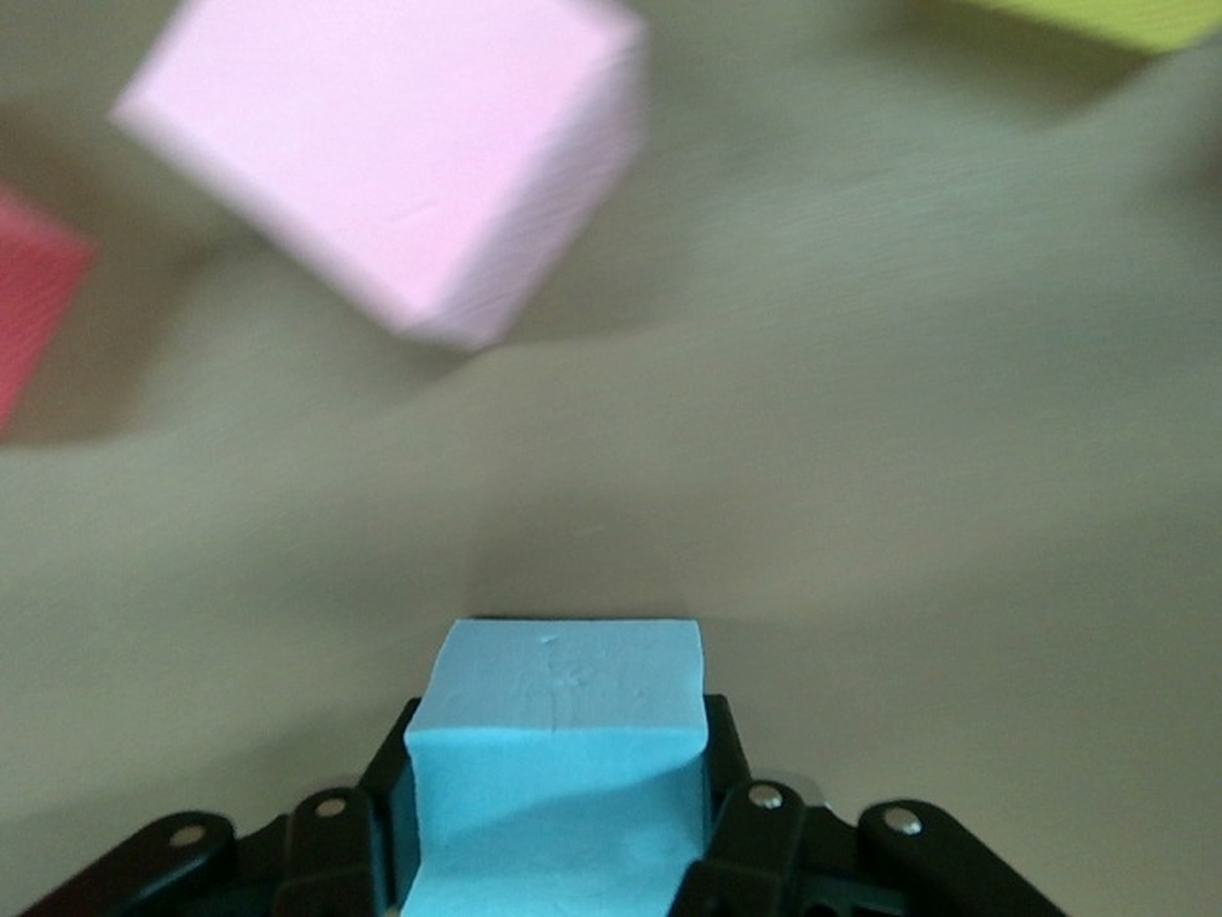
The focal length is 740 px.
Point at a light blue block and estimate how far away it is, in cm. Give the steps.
Pixel: (558, 734)
Edge pixels: (415, 768), (701, 768)
Apparent span = 701 - 415 = 286 px
Real span ~ 5.1 cm
Distance = focal length * real span / apparent span = 740 * 5.1 / 286 = 13.2 cm
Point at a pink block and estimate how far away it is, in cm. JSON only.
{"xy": [422, 148], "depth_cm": 12.1}
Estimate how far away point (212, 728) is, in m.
0.194
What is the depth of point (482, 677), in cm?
15.0
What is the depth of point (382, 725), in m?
0.193
